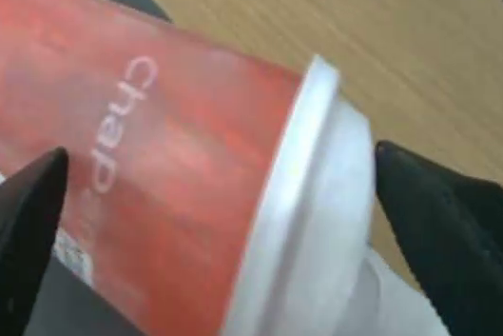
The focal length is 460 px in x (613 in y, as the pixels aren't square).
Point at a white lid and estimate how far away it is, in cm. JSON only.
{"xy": [305, 249], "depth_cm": 11.5}
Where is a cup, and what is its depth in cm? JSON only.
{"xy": [217, 219], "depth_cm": 11.6}
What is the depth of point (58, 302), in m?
0.177
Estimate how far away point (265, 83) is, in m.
0.130
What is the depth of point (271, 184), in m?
0.114
